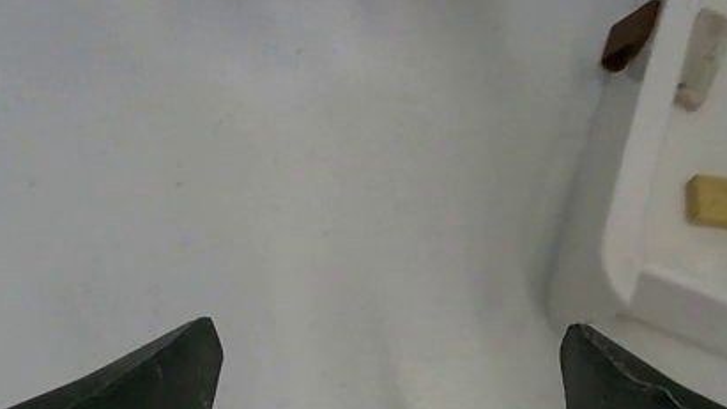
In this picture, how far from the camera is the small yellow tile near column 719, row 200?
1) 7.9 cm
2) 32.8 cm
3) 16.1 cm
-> 2
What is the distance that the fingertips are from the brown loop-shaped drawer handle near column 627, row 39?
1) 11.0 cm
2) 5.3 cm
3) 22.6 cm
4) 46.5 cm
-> 3
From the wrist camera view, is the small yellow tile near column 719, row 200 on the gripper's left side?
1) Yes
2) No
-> 2
